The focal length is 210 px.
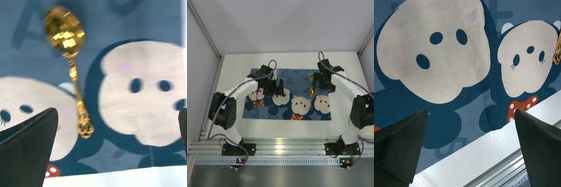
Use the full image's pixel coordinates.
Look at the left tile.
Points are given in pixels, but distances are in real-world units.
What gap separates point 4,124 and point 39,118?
187 mm

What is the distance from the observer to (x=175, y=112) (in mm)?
246

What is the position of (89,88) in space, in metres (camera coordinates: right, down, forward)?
(-0.004, -0.006, 0.244)

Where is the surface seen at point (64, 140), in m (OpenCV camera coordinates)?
(-0.038, 0.062, 0.292)

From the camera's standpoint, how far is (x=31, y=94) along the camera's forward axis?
260 mm

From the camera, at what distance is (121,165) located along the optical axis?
0.995 ft

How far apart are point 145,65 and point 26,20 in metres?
0.127

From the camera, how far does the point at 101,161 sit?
304 mm

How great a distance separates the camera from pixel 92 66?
22.9cm

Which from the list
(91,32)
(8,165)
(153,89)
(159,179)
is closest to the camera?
(8,165)

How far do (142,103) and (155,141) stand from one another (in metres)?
0.062

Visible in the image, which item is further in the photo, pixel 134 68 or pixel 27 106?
pixel 27 106

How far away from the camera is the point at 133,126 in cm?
26.5

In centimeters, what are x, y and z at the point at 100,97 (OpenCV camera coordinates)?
(0.9, 0.4, 24.9)

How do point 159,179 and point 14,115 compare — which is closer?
point 14,115

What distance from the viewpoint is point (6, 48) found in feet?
0.761

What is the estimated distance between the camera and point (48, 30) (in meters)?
0.199

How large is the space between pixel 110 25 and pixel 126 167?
20.2cm

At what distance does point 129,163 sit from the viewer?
30.0 cm

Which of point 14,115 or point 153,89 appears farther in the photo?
point 14,115

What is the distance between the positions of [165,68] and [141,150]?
123 mm

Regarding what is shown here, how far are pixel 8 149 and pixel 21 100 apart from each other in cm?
18.2

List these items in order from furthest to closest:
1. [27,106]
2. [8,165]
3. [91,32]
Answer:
[27,106], [91,32], [8,165]
